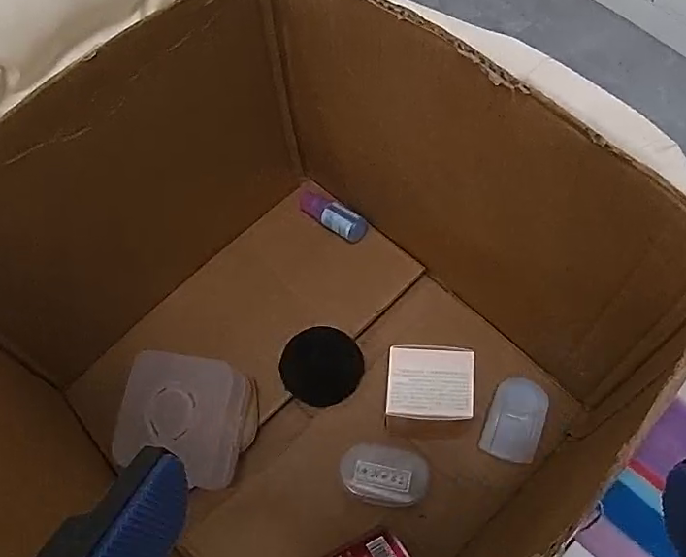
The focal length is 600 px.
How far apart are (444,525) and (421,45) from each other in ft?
0.923

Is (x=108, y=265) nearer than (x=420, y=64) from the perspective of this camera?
No

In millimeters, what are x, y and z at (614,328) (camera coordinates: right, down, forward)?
(144, 27, 295)

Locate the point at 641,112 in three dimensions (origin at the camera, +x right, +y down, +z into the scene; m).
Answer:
(0.559, -0.323, 1.006)

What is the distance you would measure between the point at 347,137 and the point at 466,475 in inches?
9.21

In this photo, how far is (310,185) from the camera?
19.12 inches

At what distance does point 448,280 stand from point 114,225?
0.761ft

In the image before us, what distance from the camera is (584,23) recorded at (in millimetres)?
1136

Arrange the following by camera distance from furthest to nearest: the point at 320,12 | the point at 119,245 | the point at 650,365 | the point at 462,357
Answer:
1. the point at 119,245
2. the point at 462,357
3. the point at 320,12
4. the point at 650,365

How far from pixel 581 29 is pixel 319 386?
1.082m

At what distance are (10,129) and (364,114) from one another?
0.203m

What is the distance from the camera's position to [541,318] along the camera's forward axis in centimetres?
35.0

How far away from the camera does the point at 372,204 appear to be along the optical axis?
430 mm

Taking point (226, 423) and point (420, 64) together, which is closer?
point (420, 64)

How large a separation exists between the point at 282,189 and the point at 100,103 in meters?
0.198

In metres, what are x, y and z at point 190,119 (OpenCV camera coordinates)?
(-0.096, -0.098, 0.357)

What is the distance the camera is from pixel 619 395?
0.941 feet

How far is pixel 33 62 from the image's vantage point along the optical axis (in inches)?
15.81

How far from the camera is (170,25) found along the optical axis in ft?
0.972

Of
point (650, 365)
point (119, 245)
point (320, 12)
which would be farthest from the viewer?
point (119, 245)

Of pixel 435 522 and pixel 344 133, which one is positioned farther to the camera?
pixel 344 133

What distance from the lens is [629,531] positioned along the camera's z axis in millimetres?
298

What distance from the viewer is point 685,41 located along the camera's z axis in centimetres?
103.3
